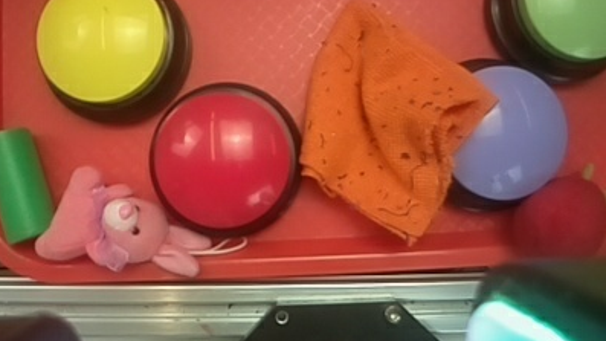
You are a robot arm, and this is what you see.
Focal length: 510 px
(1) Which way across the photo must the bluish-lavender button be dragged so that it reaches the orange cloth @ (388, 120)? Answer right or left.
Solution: left
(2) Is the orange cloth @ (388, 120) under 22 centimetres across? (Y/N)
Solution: Y
